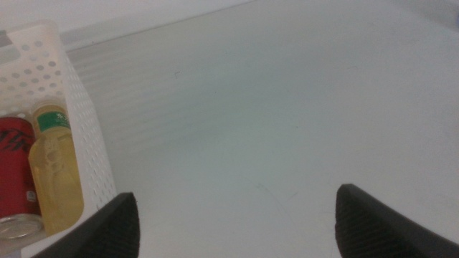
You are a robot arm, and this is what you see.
Prompt: Quick check: is the red cola can located at (15, 175) more than 0.2 m away from the fingertips on the gripper, as the crow flies?
Response: yes

Prompt: Does the yellow tea bottle located at (55, 168) fall inside a 0.1 m radius around the gripper's fingertips?
Response: no

